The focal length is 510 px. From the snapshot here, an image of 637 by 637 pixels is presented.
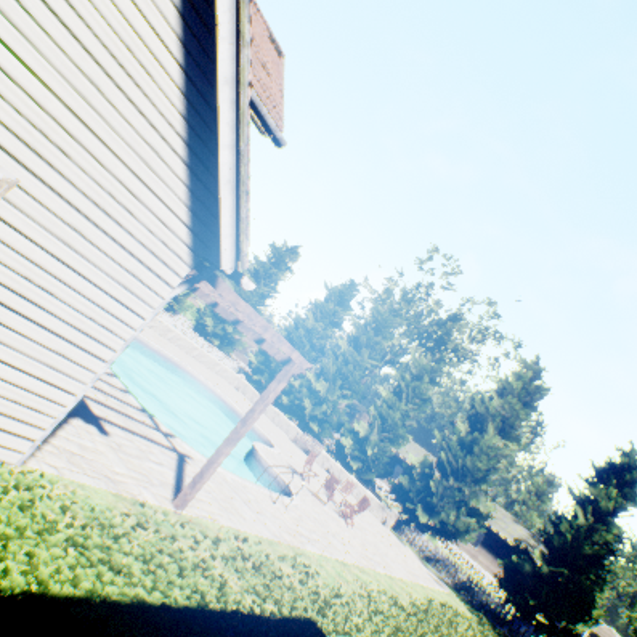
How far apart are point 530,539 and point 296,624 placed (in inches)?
1881

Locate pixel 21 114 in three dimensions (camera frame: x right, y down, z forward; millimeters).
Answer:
(-2604, -1800, 4579)

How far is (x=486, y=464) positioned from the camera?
2990cm

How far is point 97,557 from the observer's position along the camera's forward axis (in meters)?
5.42

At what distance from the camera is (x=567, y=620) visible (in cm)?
2527

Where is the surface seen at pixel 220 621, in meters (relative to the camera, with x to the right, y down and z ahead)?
(-1.12, 3.52, 6.15)

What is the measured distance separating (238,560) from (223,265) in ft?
17.0

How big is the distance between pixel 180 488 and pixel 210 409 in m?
18.4

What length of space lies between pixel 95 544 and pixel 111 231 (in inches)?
132

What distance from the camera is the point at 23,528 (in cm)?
501

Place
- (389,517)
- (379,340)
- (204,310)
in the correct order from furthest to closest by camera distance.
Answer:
(204,310), (379,340), (389,517)

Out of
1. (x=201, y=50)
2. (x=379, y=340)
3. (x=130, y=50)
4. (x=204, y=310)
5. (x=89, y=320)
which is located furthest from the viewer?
(x=204, y=310)

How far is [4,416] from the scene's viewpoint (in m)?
5.74

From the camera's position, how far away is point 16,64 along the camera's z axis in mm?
4393

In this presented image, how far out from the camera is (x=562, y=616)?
2551cm

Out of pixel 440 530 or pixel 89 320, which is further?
pixel 440 530

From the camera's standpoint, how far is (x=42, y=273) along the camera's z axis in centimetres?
532

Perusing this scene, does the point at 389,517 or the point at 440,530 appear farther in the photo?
the point at 440,530

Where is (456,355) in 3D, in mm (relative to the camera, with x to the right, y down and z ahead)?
(12541, 3284, 46039)

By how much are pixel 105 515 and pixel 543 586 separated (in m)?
27.3

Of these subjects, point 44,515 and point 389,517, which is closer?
point 44,515

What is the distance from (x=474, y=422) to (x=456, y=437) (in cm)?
243

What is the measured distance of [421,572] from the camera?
22808 millimetres
